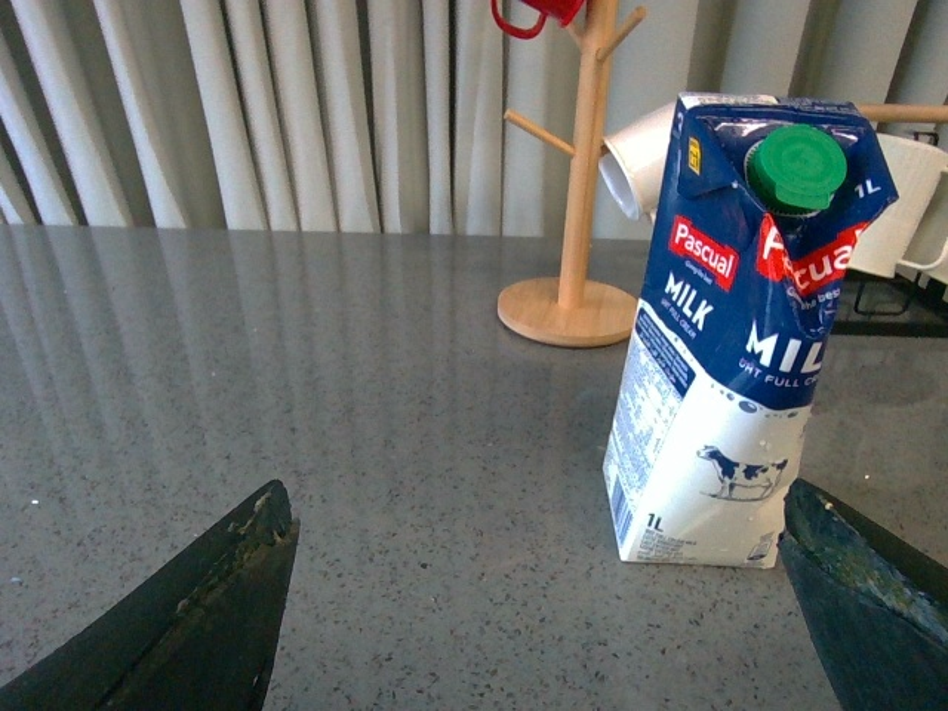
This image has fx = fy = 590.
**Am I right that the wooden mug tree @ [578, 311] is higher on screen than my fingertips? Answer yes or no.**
Yes.

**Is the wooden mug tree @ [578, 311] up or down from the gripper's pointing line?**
down

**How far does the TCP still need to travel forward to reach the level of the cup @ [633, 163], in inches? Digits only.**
14

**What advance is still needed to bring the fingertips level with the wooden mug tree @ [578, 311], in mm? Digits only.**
378

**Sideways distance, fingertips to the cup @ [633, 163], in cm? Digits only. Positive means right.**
+11

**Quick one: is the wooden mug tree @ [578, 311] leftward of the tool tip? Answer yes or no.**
No.

